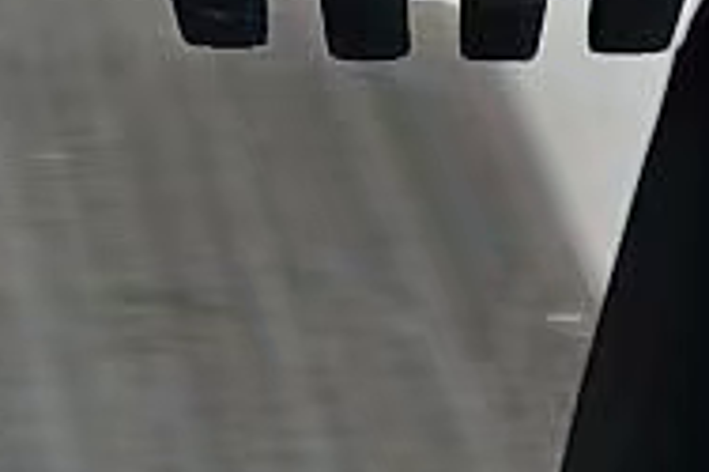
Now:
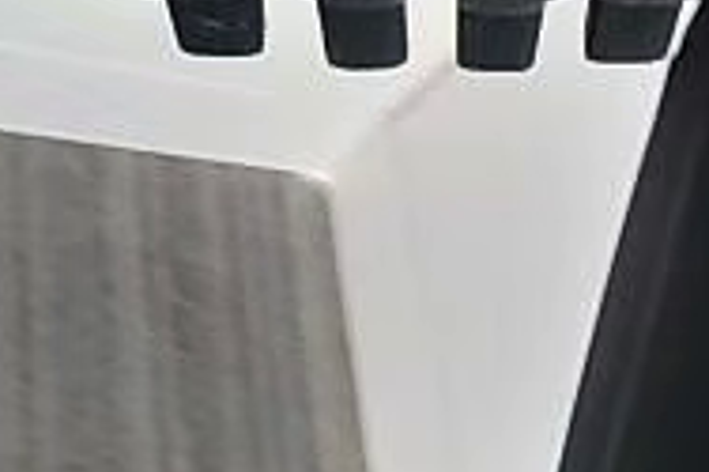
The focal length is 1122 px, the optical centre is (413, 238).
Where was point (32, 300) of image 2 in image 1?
[290, 111]
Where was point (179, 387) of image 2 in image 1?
[413, 169]
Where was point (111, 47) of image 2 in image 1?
out of view
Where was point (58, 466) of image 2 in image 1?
[340, 229]
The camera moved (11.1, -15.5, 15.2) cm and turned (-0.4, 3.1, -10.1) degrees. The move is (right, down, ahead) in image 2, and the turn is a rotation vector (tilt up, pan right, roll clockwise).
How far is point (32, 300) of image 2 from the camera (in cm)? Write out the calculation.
In image 1: (290, 111)
Lens distortion: small
Corrected for the turn = (290, 111) rotated by (0.4, -3.1, 10.1) degrees = (253, 77)
Parallax in y = 77 - 300 = -223 px
Pixels from centre = 77 - 238 = -161 px
Depth = (focal length * move down - pixels from centre * move ahead) / parallax = (1122 * (-15.5) - (-161) * 15.2) / (-223) = (-17391 - (-2447.2)) / (-223) = -14943.8 / (-223) = 67.0 cm
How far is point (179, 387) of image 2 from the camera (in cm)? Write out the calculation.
In image 1: (413, 169)
Lens distortion: small
Corrected for the turn = (413, 169) rotated by (0.4, -3.1, 10.1) degrees = (365, 157)
Parallax in y = 157 - 387 = -230 px
Pixels from centre = 157 - 238 = -81 px
Depth = (focal length * move down - pixels from centre * move ahead) / parallax = (1122 * (-15.5) - (-81) * 15.2) / (-230) = (-17391 - (-1231.2)) / (-230) = -16159.8 / (-230) = 70.3 cm
